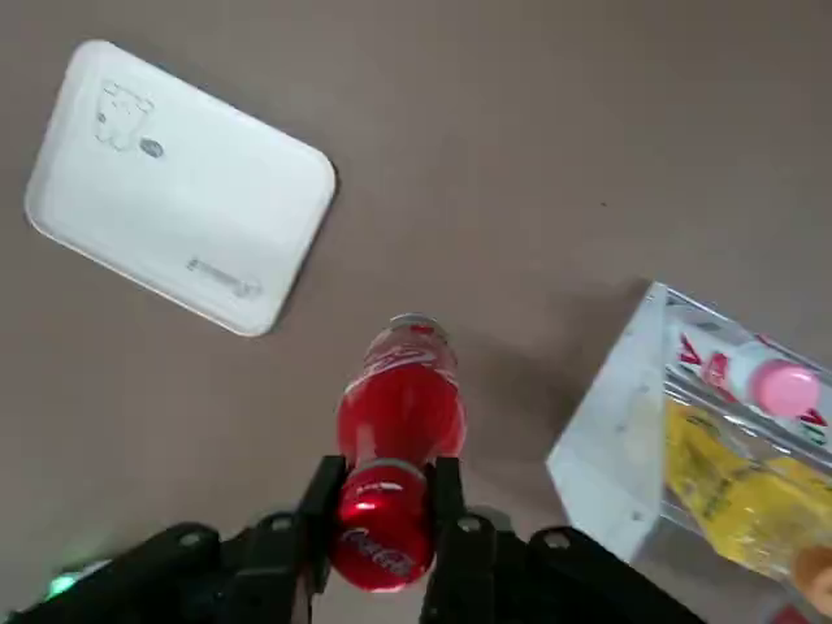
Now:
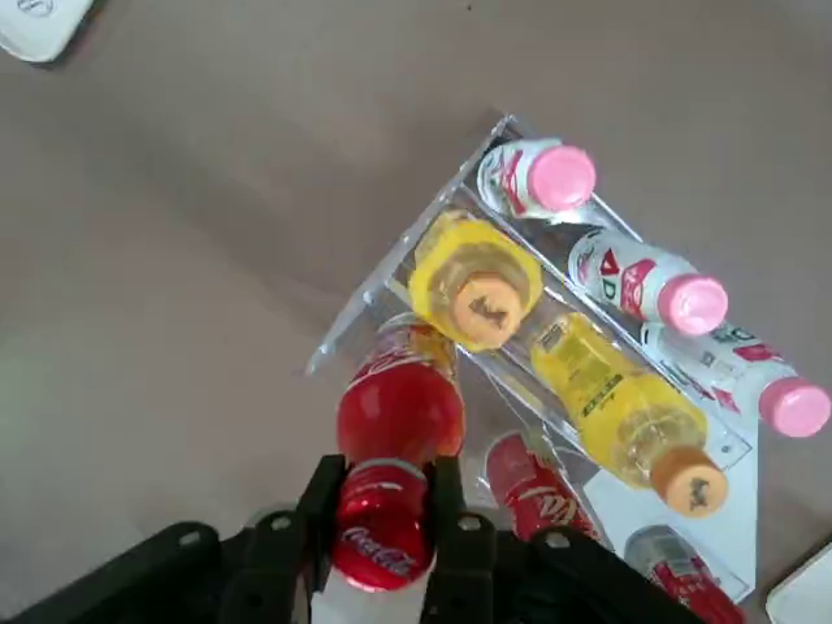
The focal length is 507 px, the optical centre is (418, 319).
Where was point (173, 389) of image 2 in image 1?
hidden
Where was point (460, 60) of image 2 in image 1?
[605, 247]
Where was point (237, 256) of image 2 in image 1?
hidden
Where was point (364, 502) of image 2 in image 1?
moved
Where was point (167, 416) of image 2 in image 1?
[399, 597]
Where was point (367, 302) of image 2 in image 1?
[648, 530]
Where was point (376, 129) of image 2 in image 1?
[543, 319]
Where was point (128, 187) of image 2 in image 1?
[339, 412]
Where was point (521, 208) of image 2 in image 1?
[735, 401]
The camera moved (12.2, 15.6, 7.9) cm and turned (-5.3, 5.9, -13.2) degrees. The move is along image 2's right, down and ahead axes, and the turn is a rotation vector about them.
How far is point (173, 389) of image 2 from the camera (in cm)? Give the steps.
Match in image 1: hidden, so can't triangulate
Depth ≈ 55.2 cm
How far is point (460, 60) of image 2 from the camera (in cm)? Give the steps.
Match in image 1: (605, 247)
Lens distortion: small
Without the rotation = (605, 247) rotated by (5.3, -5.9, 13.2) degrees = (567, 240)
Parallax in y = 240 − 60 = 180 px
Pixels from centre = 240 − 319 = -79 px
Depth = (focal length × move down − pixels from centre × move ahead) ÷ parallax = (507 × 15.6 − (-79) × 7.9) ÷ 180 = (7909.2 − (-624.1)) ÷ 180 = 8533.3 ÷ 180 = 47.4 cm
